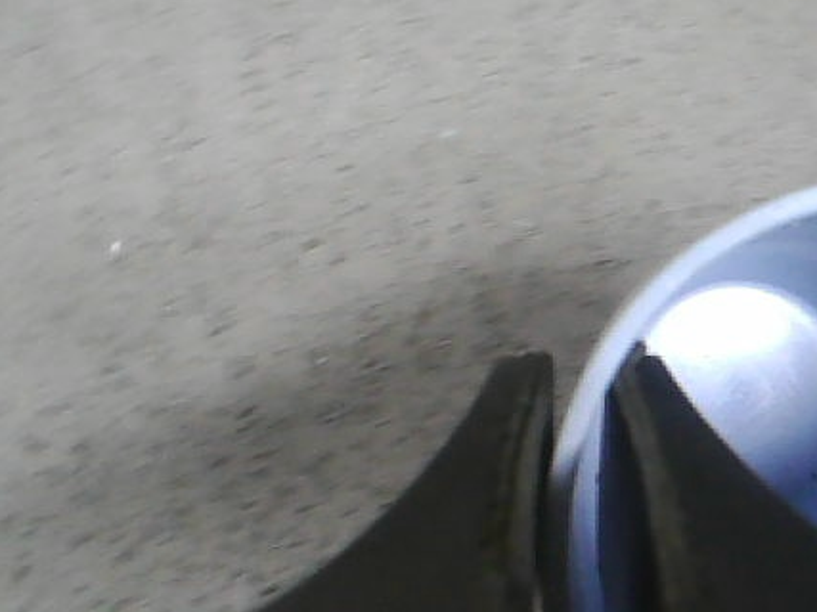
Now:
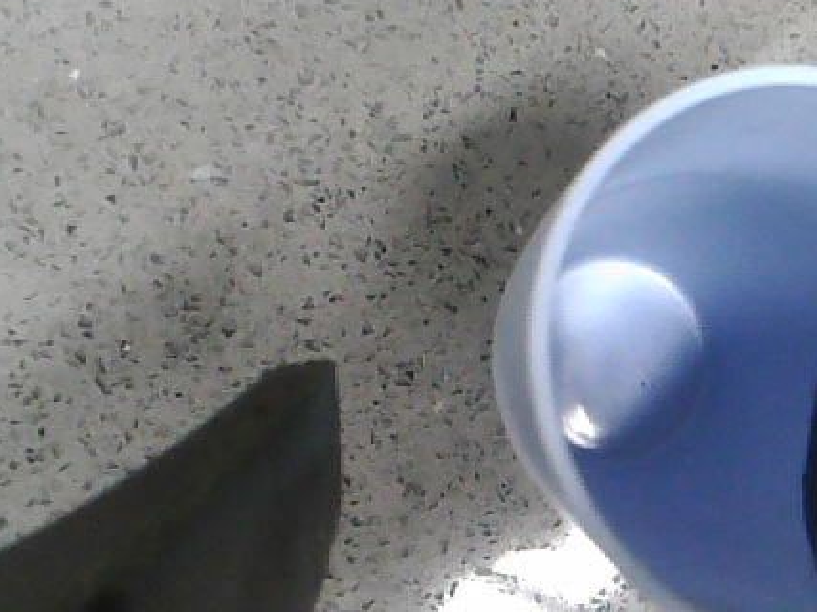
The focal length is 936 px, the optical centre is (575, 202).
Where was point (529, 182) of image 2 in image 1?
hidden
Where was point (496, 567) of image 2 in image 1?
hidden
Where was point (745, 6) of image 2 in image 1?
out of view
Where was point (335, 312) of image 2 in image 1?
hidden
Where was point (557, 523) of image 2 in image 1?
hidden
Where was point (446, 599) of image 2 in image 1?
hidden
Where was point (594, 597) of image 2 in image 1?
out of view
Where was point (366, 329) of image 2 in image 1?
hidden
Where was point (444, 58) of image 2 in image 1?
[700, 178]
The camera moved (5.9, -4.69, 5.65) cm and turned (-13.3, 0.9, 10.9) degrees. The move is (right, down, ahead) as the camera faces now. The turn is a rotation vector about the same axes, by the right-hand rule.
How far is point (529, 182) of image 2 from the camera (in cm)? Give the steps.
Match in image 1: hidden, so can't triangulate
Depth ≈ 23.1 cm
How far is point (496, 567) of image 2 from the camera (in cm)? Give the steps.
Match in image 1: hidden, so can't triangulate
Depth ≈ 21.3 cm
